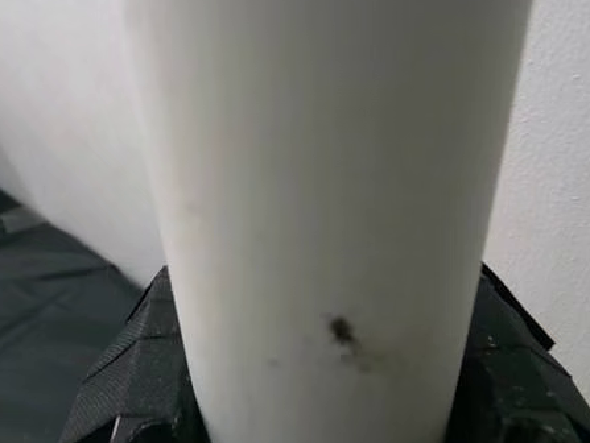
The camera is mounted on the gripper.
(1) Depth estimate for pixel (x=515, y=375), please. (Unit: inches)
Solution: about 2.6 inches
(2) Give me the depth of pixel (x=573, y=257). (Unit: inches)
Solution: about 10.8 inches
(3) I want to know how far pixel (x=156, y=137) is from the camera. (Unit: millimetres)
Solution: about 52 millimetres
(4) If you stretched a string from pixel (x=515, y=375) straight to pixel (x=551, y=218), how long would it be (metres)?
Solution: about 0.230 metres
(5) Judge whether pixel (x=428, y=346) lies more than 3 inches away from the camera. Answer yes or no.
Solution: no
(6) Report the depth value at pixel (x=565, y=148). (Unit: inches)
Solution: about 9.9 inches
